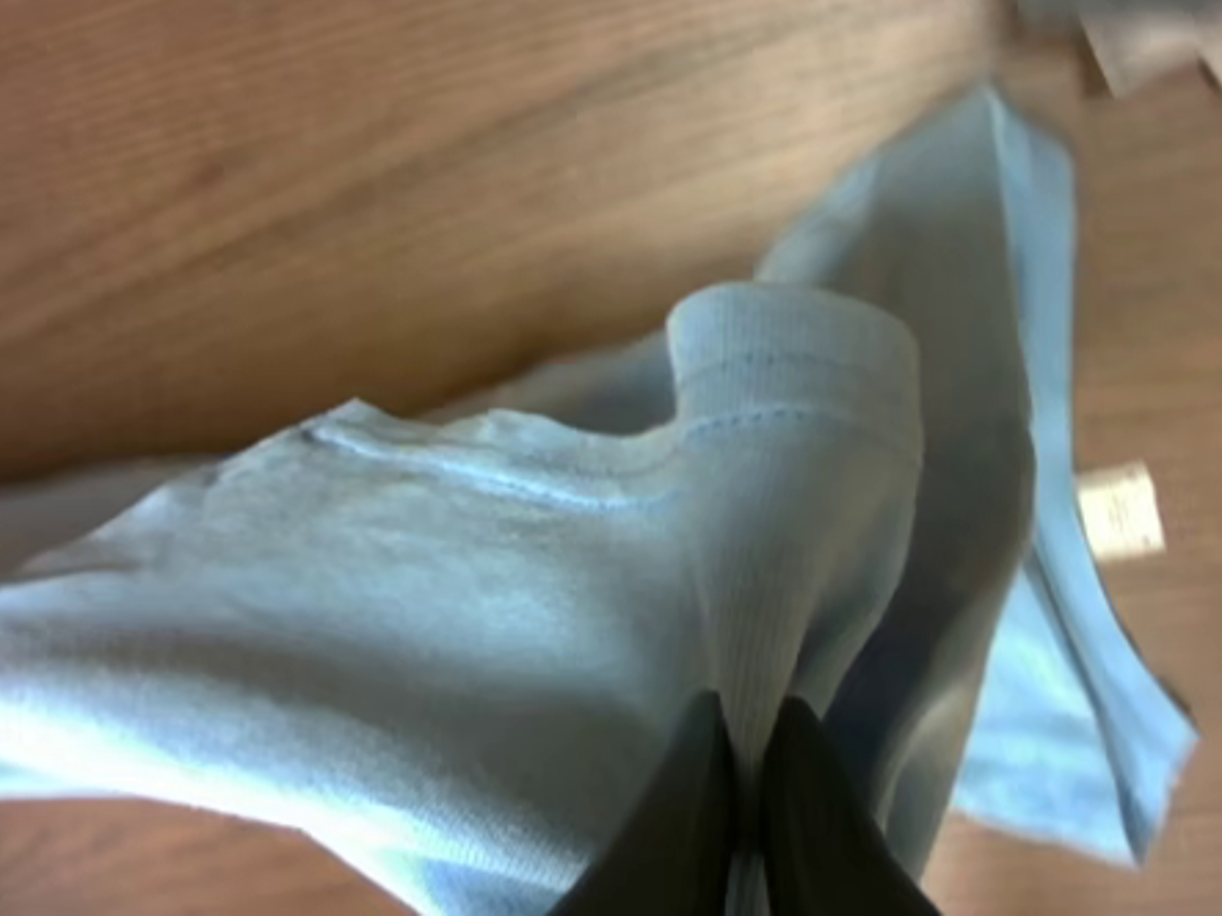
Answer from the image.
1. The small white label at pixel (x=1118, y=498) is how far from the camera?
28.4 cm
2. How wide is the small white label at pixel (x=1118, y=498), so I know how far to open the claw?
2.4 cm
